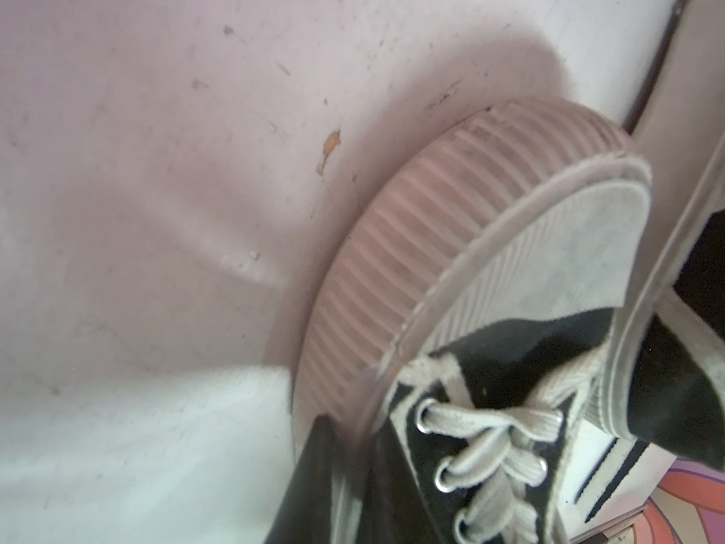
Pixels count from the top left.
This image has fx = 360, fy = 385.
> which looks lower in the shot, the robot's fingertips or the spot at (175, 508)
The spot at (175, 508) is lower in the shot.
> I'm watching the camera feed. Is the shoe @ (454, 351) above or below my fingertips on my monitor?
The shoe @ (454, 351) appears above the fingertips in the photo.
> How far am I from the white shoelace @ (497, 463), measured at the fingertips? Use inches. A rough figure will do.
2 inches.
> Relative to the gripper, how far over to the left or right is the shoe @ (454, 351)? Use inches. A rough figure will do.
Right: 1 inch.
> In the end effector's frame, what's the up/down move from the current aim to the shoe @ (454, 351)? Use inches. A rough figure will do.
Up: 1 inch.
